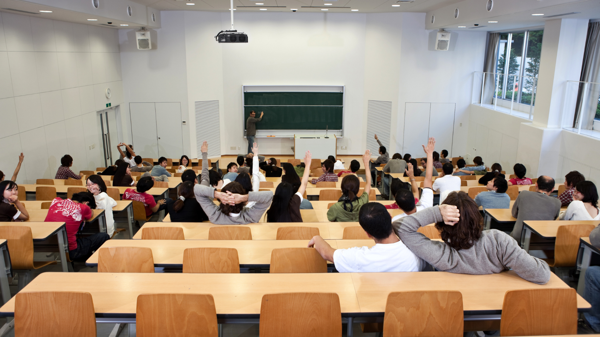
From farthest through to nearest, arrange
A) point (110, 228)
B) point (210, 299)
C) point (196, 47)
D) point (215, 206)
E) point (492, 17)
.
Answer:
1. point (196, 47)
2. point (492, 17)
3. point (110, 228)
4. point (215, 206)
5. point (210, 299)

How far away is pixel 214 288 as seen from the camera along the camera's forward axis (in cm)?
273

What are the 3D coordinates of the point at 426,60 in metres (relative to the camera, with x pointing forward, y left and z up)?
(11.81, -3.89, 3.31)

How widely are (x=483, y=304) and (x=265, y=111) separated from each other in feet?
34.3

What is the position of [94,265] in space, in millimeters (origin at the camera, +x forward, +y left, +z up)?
(3342, 1784, -842)

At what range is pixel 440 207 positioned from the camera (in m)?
2.62

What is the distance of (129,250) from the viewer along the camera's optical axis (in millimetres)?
3238

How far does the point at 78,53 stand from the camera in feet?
30.8

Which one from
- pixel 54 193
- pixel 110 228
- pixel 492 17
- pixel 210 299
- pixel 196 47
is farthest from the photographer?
pixel 196 47

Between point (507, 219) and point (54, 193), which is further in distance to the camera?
point (54, 193)

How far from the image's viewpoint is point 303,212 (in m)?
4.96

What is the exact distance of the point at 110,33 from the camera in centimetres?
1094

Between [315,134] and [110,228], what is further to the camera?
[315,134]

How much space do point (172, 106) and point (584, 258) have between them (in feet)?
35.7

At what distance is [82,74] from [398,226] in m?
9.59

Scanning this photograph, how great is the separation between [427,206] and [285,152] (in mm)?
9013

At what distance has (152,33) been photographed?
1139 cm

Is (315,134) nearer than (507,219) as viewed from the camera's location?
No

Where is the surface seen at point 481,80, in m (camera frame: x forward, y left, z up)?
(12.02, -5.69, 2.74)

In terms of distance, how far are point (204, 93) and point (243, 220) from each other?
8547mm

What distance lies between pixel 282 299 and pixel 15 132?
739 cm

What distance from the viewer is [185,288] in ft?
8.91

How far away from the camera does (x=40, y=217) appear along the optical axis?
4.82 m
